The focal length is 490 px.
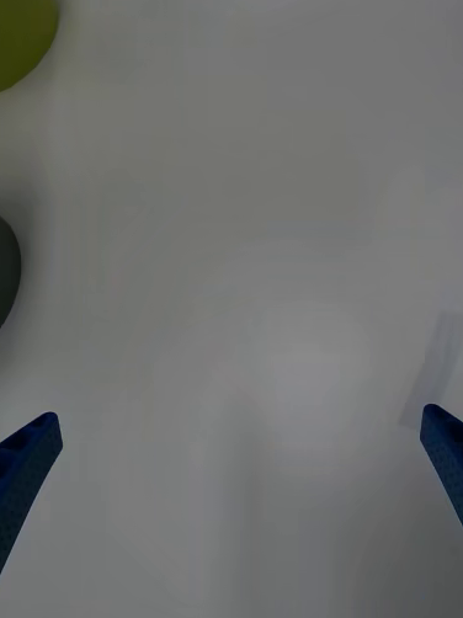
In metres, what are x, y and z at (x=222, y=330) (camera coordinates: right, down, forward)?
(-0.007, 0.015, 0.357)

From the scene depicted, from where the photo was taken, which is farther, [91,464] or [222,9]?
[222,9]

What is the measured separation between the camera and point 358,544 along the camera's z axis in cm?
30.4

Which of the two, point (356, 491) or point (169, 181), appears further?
point (169, 181)

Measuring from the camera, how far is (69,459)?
0.361 metres

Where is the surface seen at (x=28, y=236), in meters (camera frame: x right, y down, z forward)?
(-0.175, -0.063, 0.420)

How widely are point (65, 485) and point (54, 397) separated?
0.065 metres

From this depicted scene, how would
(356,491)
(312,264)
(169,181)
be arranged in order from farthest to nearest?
(169,181) > (312,264) > (356,491)

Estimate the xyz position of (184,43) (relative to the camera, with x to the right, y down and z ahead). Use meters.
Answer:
(-0.044, -0.244, 0.434)

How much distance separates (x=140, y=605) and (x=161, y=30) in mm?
472

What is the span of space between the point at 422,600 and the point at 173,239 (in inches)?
11.61

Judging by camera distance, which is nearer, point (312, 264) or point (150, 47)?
point (312, 264)

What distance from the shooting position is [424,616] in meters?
0.287

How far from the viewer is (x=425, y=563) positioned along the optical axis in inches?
11.52

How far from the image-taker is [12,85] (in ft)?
1.544

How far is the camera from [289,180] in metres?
0.374

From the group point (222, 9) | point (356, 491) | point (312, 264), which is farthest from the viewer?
point (222, 9)

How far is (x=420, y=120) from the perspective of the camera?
36.1cm

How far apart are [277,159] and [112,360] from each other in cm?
20.3

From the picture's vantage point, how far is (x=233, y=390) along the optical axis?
1.131ft

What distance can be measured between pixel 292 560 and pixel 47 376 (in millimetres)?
222

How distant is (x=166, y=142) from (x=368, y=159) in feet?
0.558

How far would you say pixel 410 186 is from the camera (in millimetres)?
350
